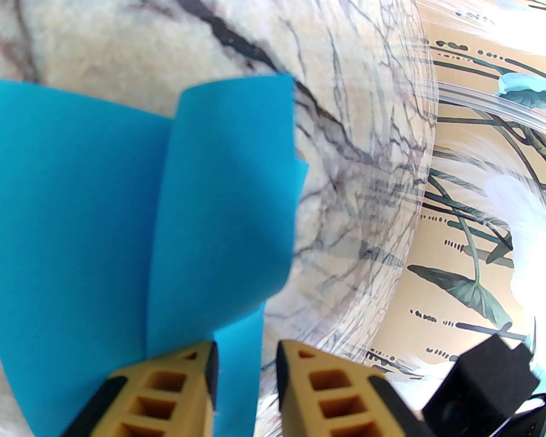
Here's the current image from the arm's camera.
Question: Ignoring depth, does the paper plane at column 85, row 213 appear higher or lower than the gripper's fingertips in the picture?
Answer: higher

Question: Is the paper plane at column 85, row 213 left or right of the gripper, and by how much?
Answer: 2.7 centimetres left

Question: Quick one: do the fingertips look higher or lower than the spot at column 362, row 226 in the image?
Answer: lower

